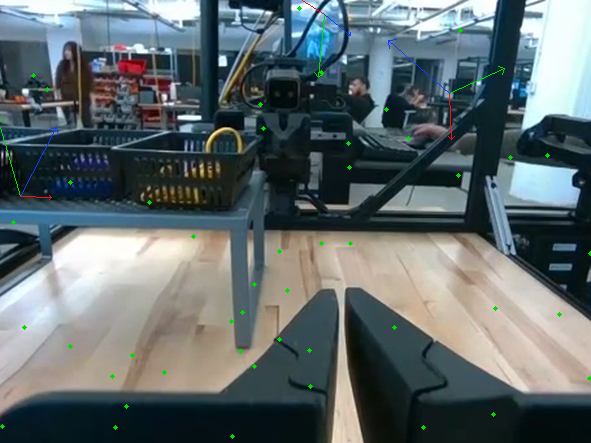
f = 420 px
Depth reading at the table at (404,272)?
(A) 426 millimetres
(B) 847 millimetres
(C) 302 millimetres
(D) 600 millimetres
D
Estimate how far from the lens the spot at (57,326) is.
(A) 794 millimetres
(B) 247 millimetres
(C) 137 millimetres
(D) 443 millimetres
D
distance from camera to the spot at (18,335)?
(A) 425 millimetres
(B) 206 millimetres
A
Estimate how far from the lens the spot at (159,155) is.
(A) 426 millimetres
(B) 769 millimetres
A
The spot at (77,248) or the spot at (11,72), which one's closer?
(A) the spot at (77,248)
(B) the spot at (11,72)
A
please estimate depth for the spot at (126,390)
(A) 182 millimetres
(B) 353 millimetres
B
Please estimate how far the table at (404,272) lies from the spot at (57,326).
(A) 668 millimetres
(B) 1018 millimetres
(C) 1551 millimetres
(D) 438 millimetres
D
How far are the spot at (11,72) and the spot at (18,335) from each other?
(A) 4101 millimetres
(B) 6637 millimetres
A
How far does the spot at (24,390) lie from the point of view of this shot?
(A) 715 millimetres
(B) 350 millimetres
B
